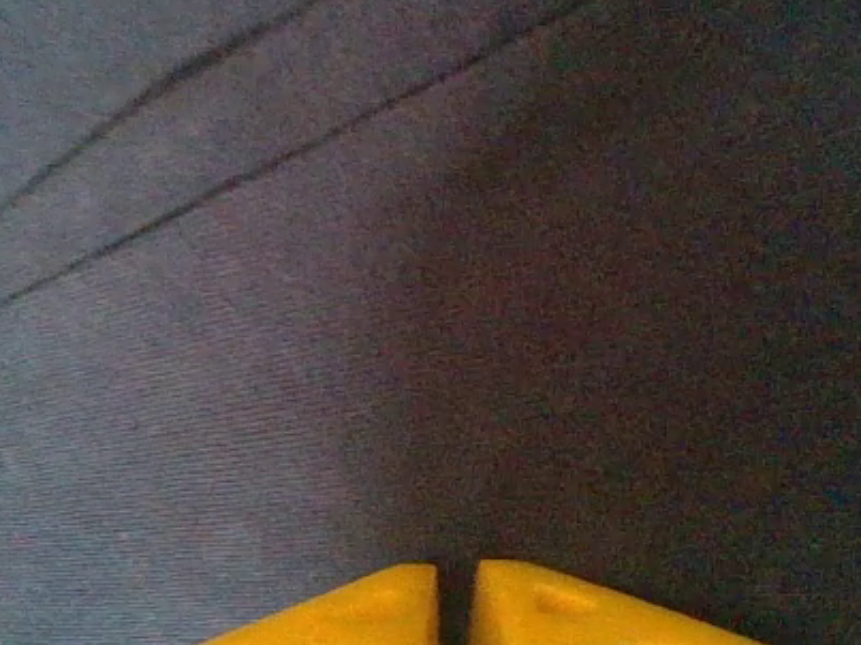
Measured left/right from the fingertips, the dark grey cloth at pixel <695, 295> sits 20 mm right.
